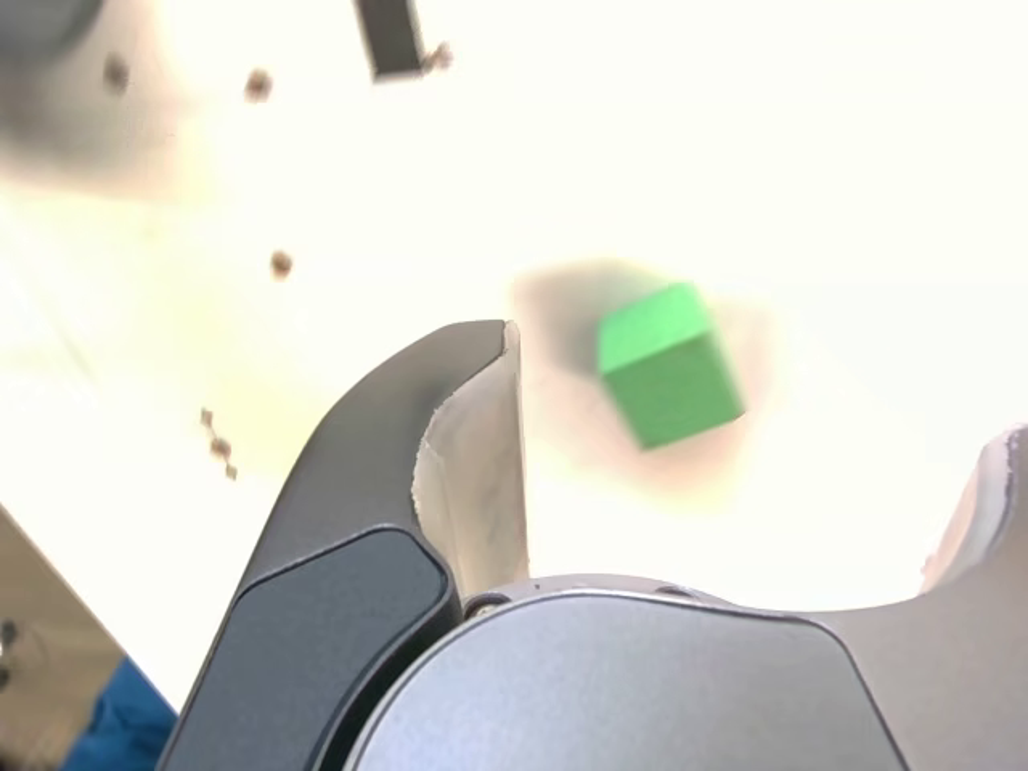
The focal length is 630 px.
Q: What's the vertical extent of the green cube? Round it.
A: ~4 centimetres
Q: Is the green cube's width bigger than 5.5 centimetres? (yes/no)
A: No
